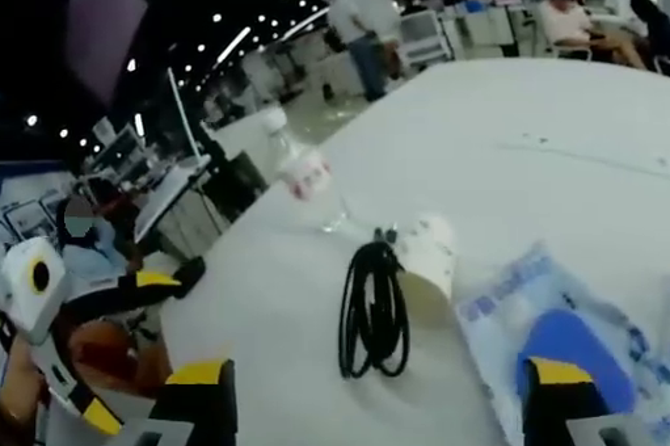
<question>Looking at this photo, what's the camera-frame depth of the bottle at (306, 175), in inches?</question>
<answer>The depth is 12.4 in.</answer>
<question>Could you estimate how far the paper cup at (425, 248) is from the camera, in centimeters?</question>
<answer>21.3 cm from the camera.</answer>
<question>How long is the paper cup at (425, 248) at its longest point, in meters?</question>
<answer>around 0.096 m</answer>
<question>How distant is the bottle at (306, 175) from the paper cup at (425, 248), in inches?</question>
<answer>They're about 7.1 in apart.</answer>
